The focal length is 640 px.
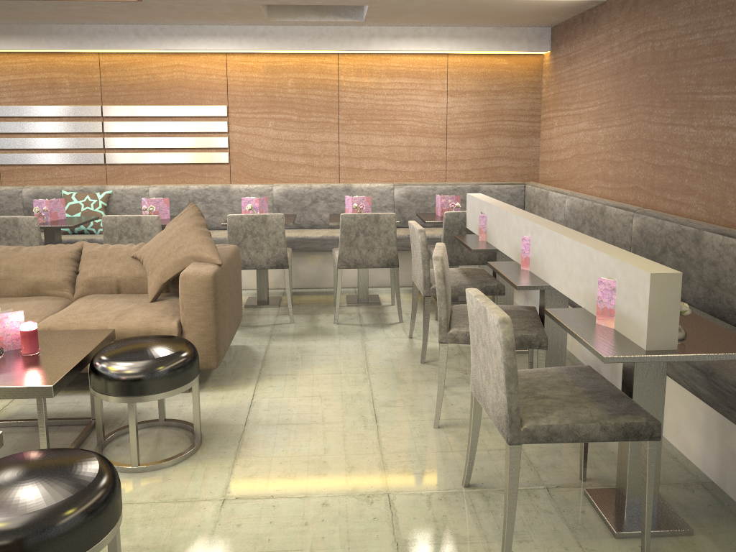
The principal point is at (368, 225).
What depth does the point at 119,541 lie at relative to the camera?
1636 millimetres

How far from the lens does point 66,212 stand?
5286 millimetres

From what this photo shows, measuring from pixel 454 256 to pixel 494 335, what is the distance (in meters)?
2.50

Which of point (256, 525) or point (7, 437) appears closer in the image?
point (256, 525)

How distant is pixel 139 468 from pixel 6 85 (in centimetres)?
428

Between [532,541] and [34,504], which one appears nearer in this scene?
[34,504]

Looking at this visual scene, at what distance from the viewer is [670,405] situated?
265cm

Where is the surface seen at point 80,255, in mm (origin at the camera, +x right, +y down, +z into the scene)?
(-1649, 169, 3640)

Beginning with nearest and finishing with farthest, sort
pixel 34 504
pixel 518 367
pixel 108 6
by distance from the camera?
pixel 34 504 < pixel 518 367 < pixel 108 6

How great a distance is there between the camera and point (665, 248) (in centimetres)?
328

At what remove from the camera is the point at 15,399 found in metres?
3.11

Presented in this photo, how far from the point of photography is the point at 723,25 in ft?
10.0

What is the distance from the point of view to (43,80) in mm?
5427

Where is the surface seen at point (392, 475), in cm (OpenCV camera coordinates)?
(9, 95, 241)

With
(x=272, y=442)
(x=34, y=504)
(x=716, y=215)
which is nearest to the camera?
(x=34, y=504)

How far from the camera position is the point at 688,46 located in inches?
133

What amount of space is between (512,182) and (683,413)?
10.8 feet

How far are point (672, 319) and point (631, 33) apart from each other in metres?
2.72

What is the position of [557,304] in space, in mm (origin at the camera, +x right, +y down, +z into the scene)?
(864, 358, 2900)

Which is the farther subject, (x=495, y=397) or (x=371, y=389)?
(x=371, y=389)

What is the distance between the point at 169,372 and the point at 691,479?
79.1 inches

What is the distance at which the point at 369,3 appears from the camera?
4.40 metres

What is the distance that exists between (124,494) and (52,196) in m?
3.79
